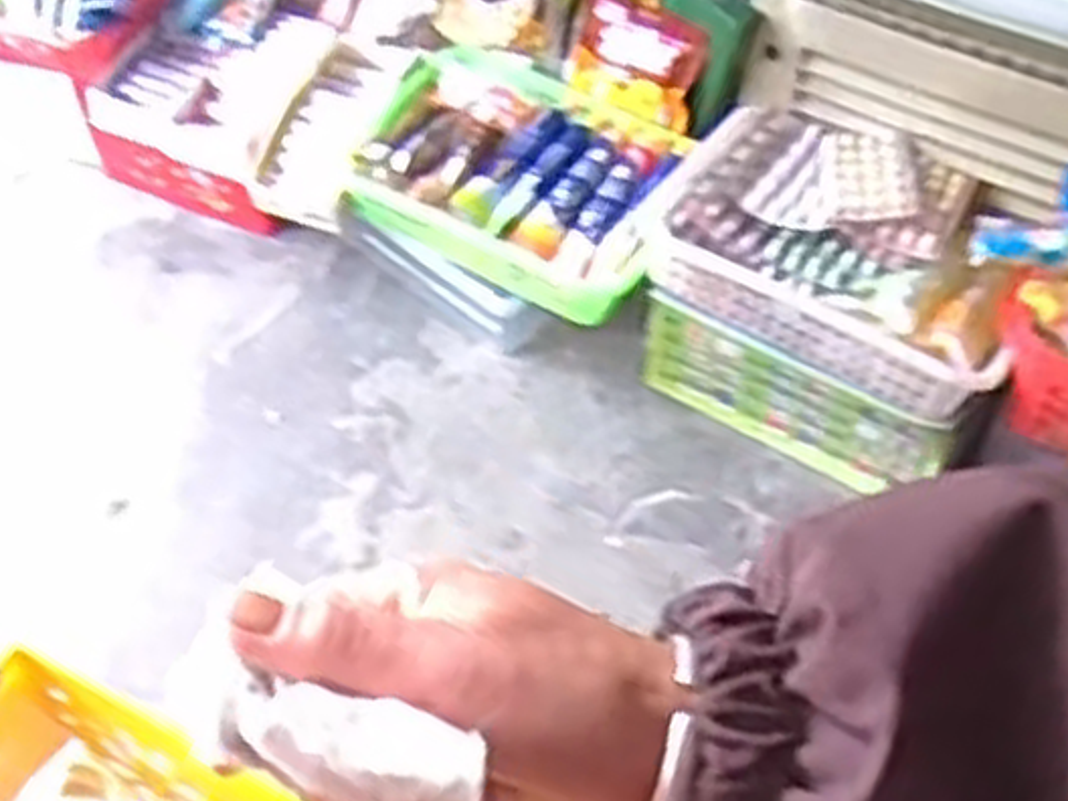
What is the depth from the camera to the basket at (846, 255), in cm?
109.8
